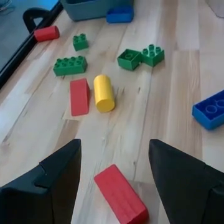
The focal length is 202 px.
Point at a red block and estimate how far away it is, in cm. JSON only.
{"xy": [120, 193], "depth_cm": 20.9}
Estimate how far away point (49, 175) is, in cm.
6.7
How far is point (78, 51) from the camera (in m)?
0.466
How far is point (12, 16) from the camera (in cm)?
347.8
